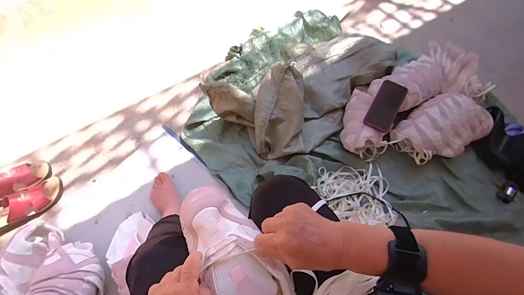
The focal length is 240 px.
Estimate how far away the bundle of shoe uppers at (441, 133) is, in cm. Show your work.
Edges: (401, 151), (474, 100)
Actual span ≈ 32.0 cm
Span in pixels = √((474 − 401)² + (151 − 100)²) = 89 px
Depth = focal length × actual span / span in pixels = 240 × 32.0 / 89 = 86.3 cm
